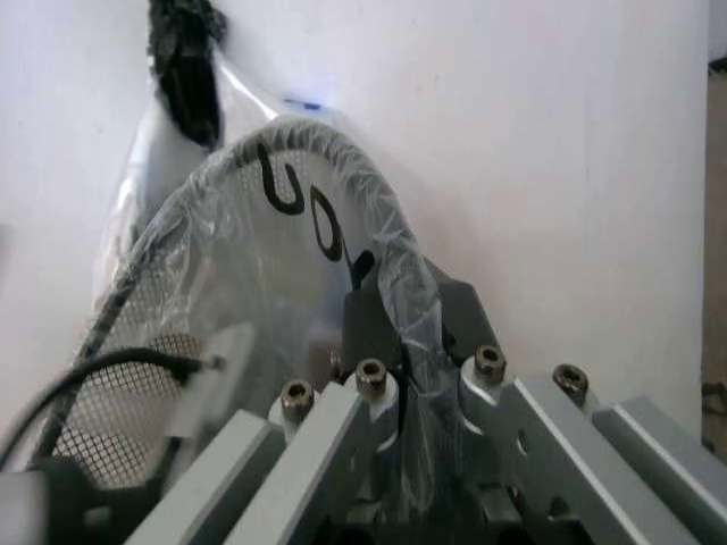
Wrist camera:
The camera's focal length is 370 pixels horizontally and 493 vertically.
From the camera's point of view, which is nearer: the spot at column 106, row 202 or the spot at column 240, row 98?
The spot at column 240, row 98.
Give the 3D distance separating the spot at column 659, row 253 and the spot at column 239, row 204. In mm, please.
~472 mm.
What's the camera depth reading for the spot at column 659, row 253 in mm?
~420 mm.
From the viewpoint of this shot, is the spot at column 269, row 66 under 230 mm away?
No.
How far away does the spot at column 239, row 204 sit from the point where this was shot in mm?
~172 mm.
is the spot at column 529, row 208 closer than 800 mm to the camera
Yes.
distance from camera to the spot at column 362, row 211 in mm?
~121 mm.
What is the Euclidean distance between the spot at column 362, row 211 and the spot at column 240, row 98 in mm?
~286 mm.
